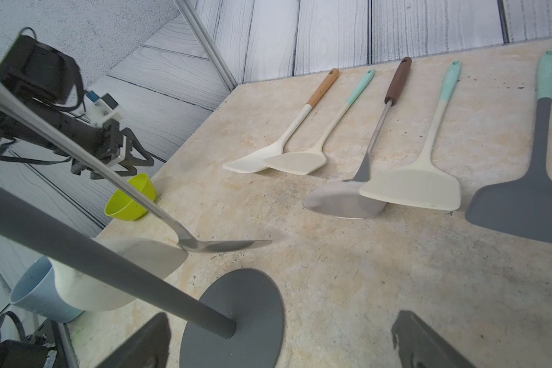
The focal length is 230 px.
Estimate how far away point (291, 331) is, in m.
0.242
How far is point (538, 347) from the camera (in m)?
0.165
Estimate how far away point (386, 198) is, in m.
0.240
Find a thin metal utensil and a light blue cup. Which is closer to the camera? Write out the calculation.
Thin metal utensil: at (336, 199), depth ≈ 29.1 cm
Light blue cup: at (34, 295), depth ≈ 35.5 cm
Comparison: 29.1 < 35.5
Answer: thin metal utensil
